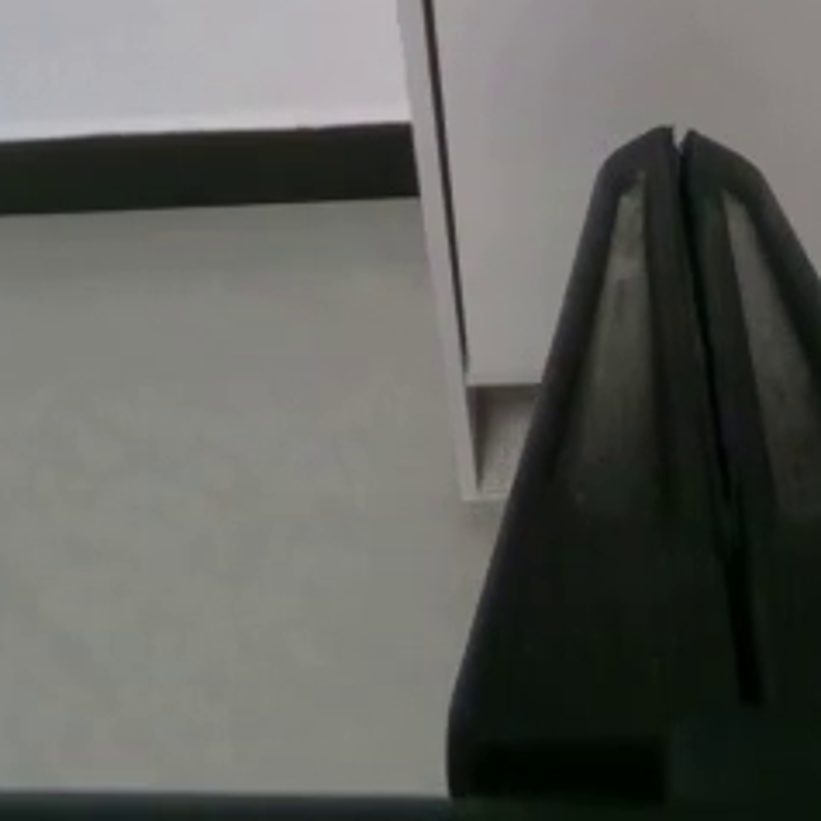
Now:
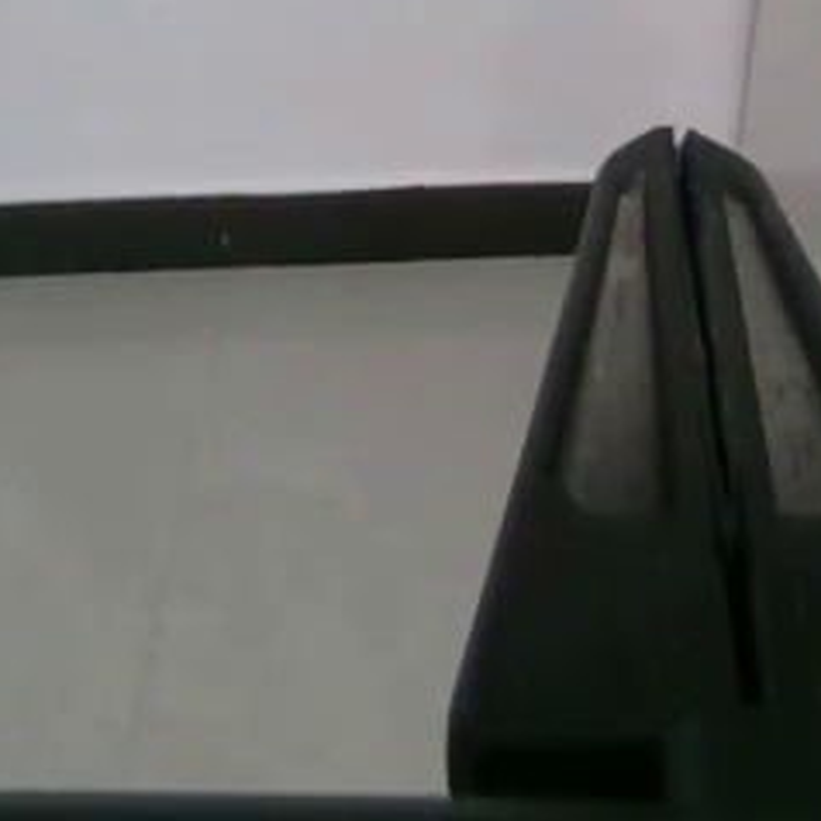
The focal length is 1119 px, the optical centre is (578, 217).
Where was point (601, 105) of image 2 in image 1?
[283, 46]
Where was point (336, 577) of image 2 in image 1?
out of view
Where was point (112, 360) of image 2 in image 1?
out of view
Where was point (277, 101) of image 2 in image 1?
out of view
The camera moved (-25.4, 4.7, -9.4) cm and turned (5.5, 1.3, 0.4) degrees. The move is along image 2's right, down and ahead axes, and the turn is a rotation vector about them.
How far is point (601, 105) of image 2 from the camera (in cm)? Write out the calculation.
Same point in image 1: (283, 46)
Lens distortion: small
With the camera's turn undone = (283, 46) rotated by (-5.5, -1.3, -0.4) degrees = (258, 156)
Disparity in x = 258 - 601 = -343 px
Pixels from centre = 258 - 578 = -320 px
Depth = (focal length · move right - pixels from centre · move ahead) / disparity = (1119 · (-25.4) - (-320) · (-9.4)) / (-343) = (-28422.6 - 3008) / (-343) = -31430.6 / (-343) = 91.6 cm
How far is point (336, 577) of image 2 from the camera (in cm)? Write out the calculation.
Same point in image 1: out of view, so can't triangulate
Depth ≈ 78.8 cm
